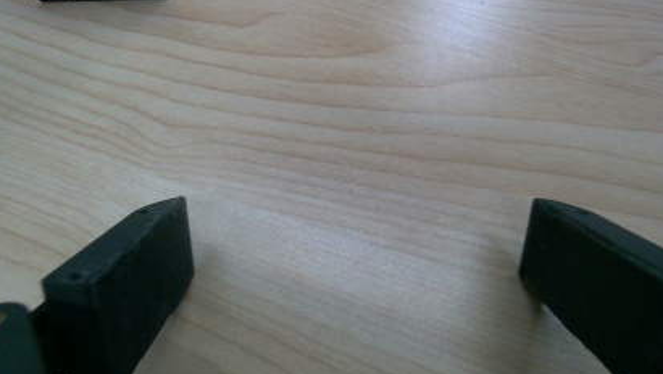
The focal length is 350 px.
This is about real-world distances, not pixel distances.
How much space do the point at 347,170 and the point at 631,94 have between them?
111 mm

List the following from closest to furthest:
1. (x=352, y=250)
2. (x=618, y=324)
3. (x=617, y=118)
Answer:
(x=618, y=324)
(x=352, y=250)
(x=617, y=118)

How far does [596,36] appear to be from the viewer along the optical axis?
0.146 m

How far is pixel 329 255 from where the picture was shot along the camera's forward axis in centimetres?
10.0

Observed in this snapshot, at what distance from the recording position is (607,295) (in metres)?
0.067

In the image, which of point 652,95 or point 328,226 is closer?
point 328,226

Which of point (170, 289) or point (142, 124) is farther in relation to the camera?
point (142, 124)

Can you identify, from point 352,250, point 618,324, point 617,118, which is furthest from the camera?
point 617,118

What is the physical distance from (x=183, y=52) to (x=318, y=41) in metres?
0.054

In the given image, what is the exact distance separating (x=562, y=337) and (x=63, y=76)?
0.185 meters

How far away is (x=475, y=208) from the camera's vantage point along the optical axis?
108 millimetres

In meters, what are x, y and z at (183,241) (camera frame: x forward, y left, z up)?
(0.082, 0.035, -0.013)

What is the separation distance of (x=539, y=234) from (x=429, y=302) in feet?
0.106

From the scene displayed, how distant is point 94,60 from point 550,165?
0.563ft

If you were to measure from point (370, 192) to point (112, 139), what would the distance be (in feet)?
0.293

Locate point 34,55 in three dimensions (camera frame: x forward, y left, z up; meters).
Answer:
(0.136, 0.117, 0.052)

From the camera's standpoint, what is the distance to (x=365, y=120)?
0.123 metres

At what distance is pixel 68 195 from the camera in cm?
10.8

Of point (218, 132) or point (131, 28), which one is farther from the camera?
point (131, 28)

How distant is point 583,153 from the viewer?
0.387 ft

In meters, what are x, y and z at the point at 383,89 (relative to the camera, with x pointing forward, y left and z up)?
(0.130, -0.019, 0.036)

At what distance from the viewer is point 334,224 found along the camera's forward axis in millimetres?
104

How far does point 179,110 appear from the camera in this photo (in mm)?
124
